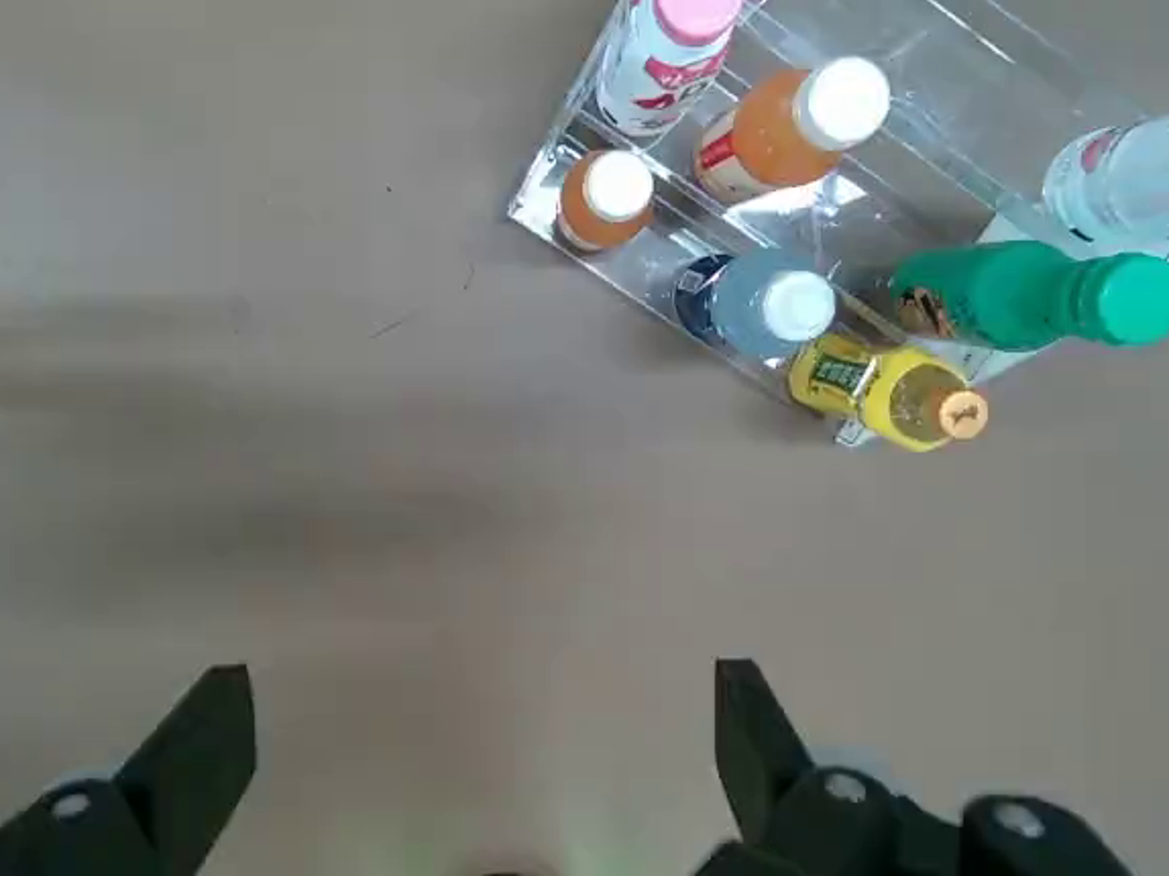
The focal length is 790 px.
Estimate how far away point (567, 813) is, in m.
0.723
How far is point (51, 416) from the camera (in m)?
0.672
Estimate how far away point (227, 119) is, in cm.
64.1
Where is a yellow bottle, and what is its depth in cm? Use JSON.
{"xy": [909, 396], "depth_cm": 49.0}
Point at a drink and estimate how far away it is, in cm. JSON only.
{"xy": [787, 133], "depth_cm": 39.0}
